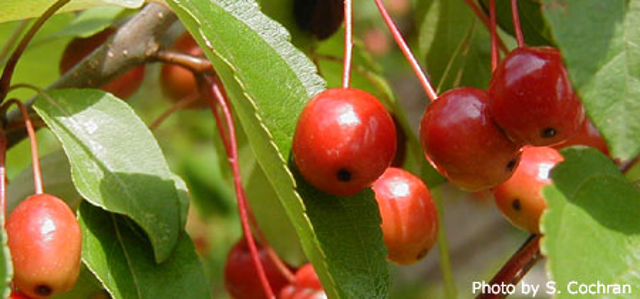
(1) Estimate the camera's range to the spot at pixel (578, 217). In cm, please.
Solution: Around 14 centimetres.
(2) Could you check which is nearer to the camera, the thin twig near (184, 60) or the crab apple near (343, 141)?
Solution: I'd say the crab apple.
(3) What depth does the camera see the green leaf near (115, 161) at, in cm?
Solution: Approximately 17 centimetres.
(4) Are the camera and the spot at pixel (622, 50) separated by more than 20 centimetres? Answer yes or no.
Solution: no
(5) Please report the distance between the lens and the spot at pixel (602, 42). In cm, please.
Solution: Its depth is about 14 centimetres.
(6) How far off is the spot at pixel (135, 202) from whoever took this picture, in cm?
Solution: Depth: 16 centimetres.
